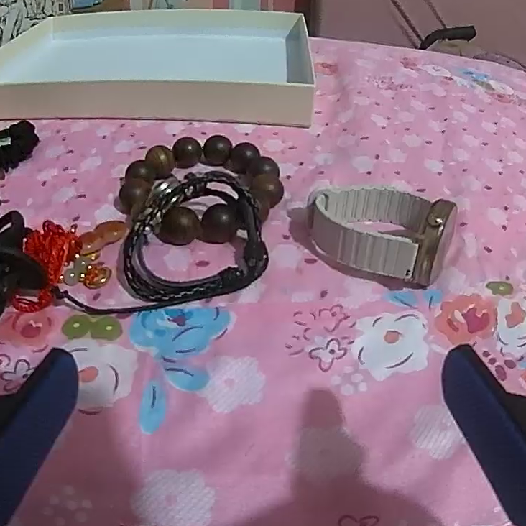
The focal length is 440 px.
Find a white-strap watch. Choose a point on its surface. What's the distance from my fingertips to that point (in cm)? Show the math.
Where the fingertips would meet: pixel (261, 340), depth: about 12.9 cm
White-strap watch: pixel (409, 254), depth: about 18.7 cm
Forward = object depth - fingertip depth = 18.7 - 12.9 = 5.8 cm
Right of the fingertips: about 6.6 cm
Down from the fingertips: about -2.1 cm
Distance = sqrt(forward^2 + right^2 + down^2) = sqrt(5.8^2 + 6.6^2 + (-2.1)^2) = 9.0 cm
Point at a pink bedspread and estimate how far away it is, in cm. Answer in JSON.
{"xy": [266, 443], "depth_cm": 13.8}
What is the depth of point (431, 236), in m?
0.18
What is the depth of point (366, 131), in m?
0.31
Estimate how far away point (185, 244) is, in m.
0.22
